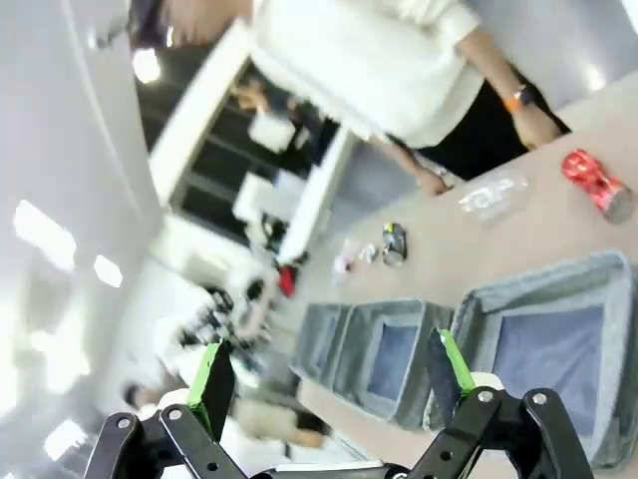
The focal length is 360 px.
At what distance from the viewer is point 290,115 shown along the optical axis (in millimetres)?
4532

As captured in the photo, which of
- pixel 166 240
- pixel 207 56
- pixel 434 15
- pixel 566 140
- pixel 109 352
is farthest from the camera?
pixel 166 240

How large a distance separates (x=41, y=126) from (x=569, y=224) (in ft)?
9.040

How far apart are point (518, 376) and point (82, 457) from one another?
491.3cm

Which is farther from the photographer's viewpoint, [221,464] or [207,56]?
[207,56]

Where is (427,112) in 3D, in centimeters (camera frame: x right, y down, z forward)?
(24.8, -30.2, 75.6)

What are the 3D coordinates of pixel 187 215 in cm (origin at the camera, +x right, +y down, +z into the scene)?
(-240.9, -60.2, 657.8)

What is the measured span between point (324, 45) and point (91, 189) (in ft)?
10.517

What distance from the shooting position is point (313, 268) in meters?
4.746

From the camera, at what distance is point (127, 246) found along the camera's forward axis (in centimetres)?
470.3

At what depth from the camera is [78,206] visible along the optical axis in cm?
285.6

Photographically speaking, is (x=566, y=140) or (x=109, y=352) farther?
(x=109, y=352)

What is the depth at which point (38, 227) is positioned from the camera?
2.256m

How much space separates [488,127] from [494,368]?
0.579 m

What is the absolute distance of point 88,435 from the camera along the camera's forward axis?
391.4 cm

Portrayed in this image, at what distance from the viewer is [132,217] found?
4.485m

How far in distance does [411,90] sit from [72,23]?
7.537 ft

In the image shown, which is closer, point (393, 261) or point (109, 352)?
point (393, 261)

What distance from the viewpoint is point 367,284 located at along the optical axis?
1020 millimetres

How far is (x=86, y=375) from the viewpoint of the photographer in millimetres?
4150

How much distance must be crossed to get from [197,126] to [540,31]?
4.575 m

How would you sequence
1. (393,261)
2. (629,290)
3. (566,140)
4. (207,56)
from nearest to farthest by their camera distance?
(629,290), (566,140), (393,261), (207,56)

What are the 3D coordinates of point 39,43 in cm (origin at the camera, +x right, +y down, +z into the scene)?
(-163.3, -120.1, 144.0)
